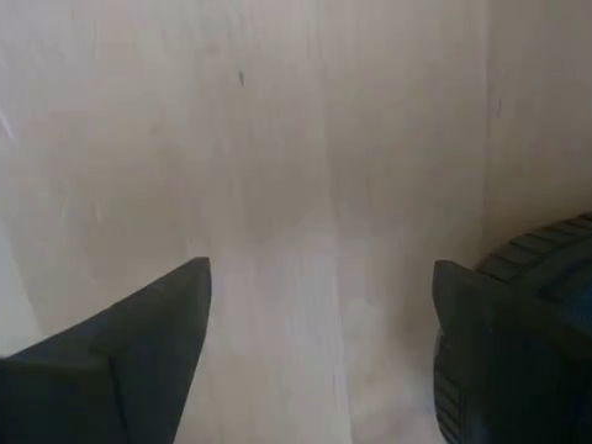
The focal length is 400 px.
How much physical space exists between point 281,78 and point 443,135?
51 millimetres

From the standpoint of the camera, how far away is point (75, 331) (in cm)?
6.7

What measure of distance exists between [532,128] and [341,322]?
86 millimetres

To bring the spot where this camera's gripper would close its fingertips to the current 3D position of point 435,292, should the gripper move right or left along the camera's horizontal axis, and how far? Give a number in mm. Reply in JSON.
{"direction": "right", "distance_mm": 30}

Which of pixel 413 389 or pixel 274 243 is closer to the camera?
pixel 274 243

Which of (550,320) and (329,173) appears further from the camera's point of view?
(329,173)

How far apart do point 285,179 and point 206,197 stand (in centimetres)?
2.4

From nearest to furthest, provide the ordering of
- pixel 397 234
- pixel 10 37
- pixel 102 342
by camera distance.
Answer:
1. pixel 102 342
2. pixel 10 37
3. pixel 397 234

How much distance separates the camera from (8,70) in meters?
0.100

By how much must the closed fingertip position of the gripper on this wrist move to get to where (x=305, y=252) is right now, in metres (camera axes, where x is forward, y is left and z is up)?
(0.017, 0.005, 0.009)

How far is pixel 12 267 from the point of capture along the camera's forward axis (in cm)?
11.5

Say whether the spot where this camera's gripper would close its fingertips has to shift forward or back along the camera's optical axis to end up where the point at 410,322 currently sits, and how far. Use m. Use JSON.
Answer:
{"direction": "forward", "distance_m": 0.030}

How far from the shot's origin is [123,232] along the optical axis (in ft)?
0.383

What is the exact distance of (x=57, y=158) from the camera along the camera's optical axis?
108mm

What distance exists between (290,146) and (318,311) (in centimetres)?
5.5

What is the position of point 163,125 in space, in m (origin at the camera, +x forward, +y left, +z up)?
(0.109, 0.037, 0.027)

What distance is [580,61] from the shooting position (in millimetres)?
120

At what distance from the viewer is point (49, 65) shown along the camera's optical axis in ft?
0.332

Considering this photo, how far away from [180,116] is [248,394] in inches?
3.73

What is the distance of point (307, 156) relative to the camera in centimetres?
11.7

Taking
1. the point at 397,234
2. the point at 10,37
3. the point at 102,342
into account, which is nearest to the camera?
the point at 102,342

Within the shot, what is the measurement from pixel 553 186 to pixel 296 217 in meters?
0.084

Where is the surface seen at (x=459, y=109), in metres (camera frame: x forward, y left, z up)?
(0.120, -0.048, 0.033)

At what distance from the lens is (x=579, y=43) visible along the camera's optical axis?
0.389ft

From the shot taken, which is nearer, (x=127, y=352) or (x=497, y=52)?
(x=127, y=352)

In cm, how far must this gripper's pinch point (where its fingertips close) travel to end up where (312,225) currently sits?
2.3

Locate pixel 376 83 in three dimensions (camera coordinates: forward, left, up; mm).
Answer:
(114, -23, 39)
